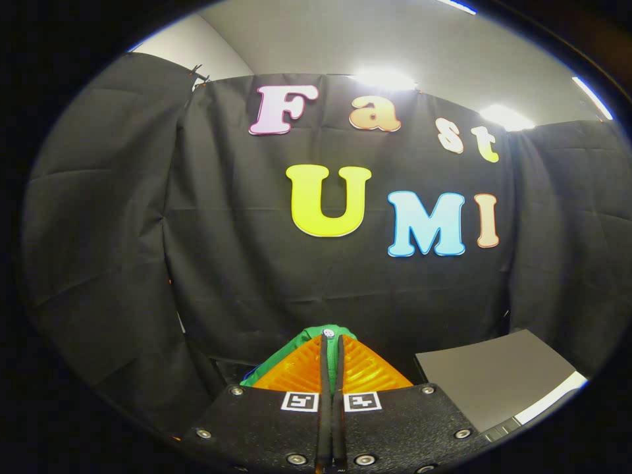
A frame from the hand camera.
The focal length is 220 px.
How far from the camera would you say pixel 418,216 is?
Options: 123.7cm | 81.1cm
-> 81.1cm
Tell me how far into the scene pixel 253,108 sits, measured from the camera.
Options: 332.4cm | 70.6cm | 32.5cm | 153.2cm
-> 70.6cm
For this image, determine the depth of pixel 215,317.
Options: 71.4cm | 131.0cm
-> 71.4cm
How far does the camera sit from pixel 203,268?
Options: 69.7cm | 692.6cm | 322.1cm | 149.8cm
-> 69.7cm
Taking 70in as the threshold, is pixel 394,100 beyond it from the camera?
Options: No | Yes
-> No
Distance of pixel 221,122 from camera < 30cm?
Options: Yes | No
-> No
